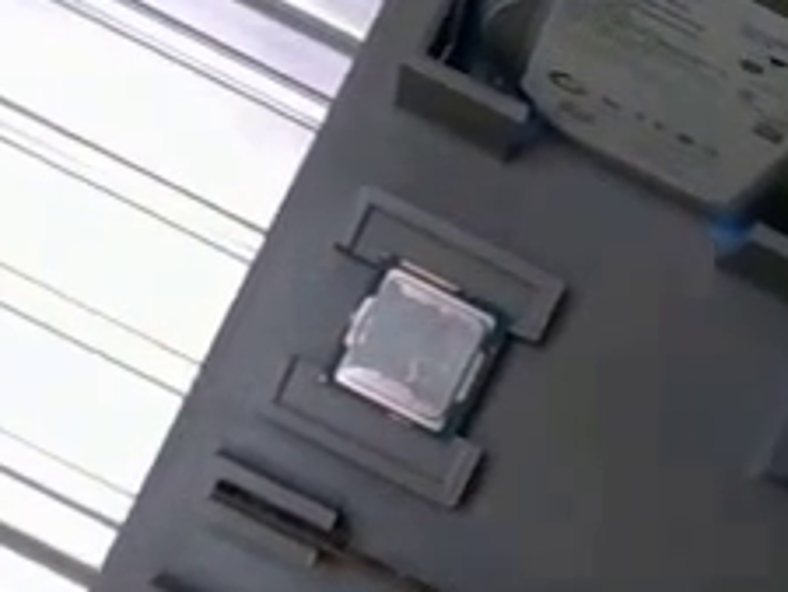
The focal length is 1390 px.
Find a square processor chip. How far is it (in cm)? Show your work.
Position in the image: (422, 345)
Opposite edges: (356, 319), (478, 380)
Apparent size = √((478 − 356)² + (380 − 319)²) = 136 px
Physical size ≈ 3.4 cm
Depth = focal length × physical size ÷ apparent size = 1390 × 3.4 ÷ 136 = 34.8 cm
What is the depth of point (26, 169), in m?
0.365
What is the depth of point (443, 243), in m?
0.349
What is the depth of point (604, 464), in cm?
35.8
